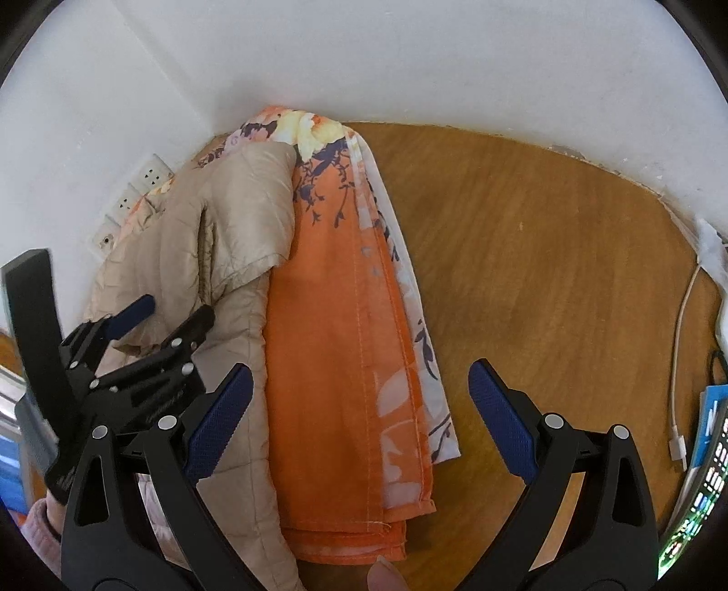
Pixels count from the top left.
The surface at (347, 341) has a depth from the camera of 7 inches.
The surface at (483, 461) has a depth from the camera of 5 inches.
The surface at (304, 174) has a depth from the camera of 11 inches.
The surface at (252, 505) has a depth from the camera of 4 inches.
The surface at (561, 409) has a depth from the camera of 5 inches.
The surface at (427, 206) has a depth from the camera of 9 inches.
